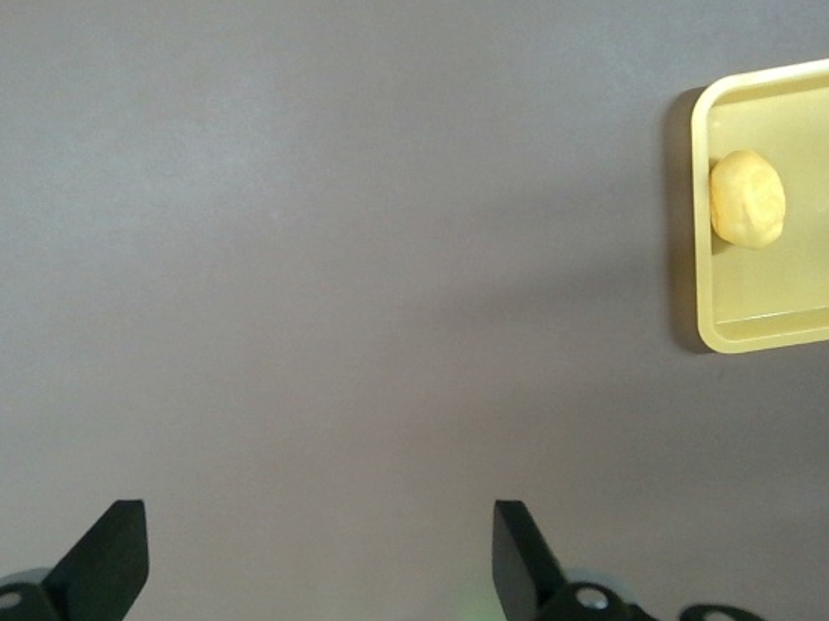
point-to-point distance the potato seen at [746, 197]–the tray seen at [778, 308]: 13.5 centimetres
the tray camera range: 58.7 centimetres
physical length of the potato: 8.7 centimetres
